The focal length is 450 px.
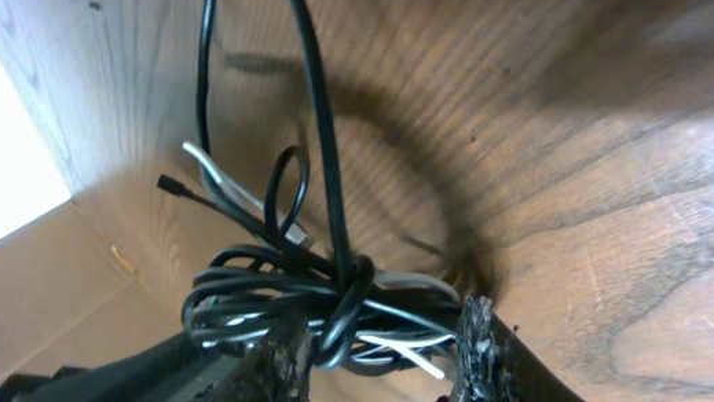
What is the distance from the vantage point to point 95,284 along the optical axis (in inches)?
35.84

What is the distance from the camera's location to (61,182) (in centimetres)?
90.9

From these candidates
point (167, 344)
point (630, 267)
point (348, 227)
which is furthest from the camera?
point (348, 227)

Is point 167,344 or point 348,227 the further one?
point 348,227

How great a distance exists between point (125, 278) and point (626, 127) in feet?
3.296

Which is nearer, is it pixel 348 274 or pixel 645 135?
pixel 645 135

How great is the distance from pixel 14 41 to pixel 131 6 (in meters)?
0.347

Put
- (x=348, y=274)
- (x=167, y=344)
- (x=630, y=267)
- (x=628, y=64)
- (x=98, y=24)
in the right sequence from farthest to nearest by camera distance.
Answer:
(x=98, y=24), (x=167, y=344), (x=348, y=274), (x=630, y=267), (x=628, y=64)

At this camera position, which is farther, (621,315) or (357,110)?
(357,110)

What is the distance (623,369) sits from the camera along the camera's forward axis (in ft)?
0.487

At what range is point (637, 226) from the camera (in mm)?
112

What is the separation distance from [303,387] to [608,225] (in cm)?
8.9

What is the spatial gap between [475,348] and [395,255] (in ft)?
0.405

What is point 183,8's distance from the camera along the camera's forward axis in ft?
0.660

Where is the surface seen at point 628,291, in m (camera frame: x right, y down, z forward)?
(0.079, 0.026, 0.127)

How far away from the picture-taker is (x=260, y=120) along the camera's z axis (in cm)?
21.4

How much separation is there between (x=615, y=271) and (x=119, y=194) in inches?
23.63

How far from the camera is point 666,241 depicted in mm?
110

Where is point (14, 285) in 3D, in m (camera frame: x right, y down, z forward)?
(-0.642, 0.158, 0.861)

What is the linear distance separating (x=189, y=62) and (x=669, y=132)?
0.697 ft

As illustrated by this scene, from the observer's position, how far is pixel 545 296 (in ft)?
0.501

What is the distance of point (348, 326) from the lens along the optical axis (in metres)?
0.142

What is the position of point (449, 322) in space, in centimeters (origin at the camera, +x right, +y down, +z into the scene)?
(3.2, 4.2, 15.5)
